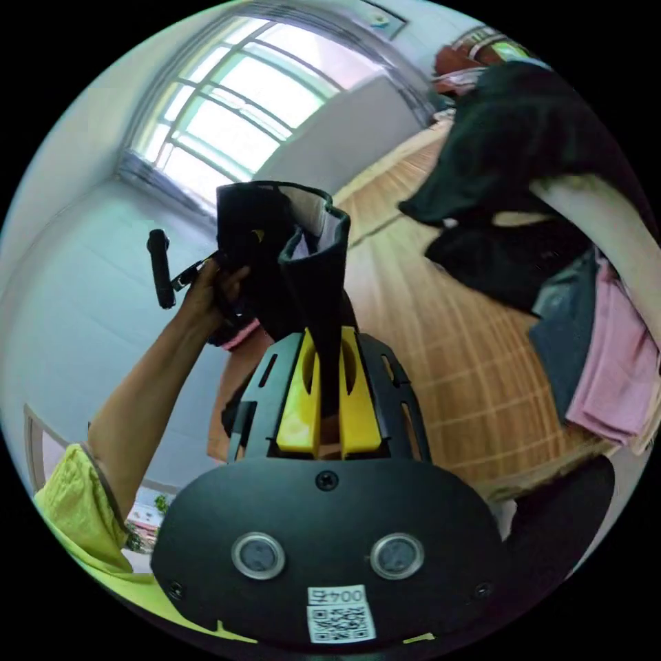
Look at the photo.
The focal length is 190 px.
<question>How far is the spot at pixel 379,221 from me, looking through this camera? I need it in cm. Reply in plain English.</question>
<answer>The camera sees the spot at pixel 379,221 at a depth of 62.5 centimeters.</answer>
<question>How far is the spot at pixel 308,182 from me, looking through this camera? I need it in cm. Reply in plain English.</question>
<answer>The camera sees the spot at pixel 308,182 at a depth of 155.9 centimeters.</answer>
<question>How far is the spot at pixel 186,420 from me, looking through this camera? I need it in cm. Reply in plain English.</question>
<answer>The camera sees the spot at pixel 186,420 at a depth of 120.9 centimeters.</answer>
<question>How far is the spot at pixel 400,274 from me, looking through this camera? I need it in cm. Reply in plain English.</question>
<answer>The camera sees the spot at pixel 400,274 at a depth of 44.7 centimeters.</answer>
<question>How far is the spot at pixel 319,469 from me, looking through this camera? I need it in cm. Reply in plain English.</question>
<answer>The camera sees the spot at pixel 319,469 at a depth of 4.7 centimeters.</answer>
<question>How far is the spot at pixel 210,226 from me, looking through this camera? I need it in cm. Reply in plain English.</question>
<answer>The camera sees the spot at pixel 210,226 at a depth of 193.7 centimeters.</answer>
